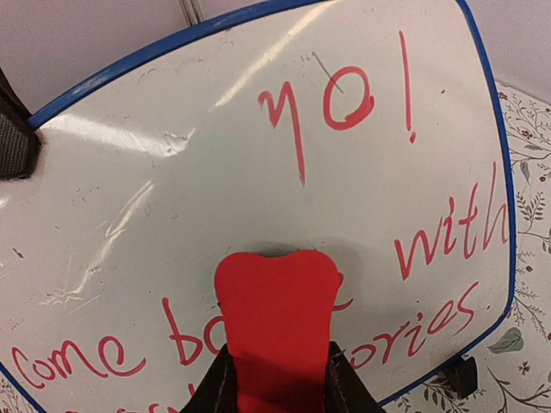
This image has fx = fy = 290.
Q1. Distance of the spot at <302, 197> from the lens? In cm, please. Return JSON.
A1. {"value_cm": 10.3}

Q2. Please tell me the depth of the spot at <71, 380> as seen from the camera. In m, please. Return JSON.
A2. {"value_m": 0.101}

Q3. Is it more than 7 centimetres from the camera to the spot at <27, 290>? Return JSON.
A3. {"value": true}

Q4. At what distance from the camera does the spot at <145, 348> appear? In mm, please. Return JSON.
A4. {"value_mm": 104}

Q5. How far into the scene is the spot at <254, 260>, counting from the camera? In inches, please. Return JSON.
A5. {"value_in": 3.4}

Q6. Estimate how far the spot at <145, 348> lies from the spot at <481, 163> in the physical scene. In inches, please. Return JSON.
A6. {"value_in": 6.8}

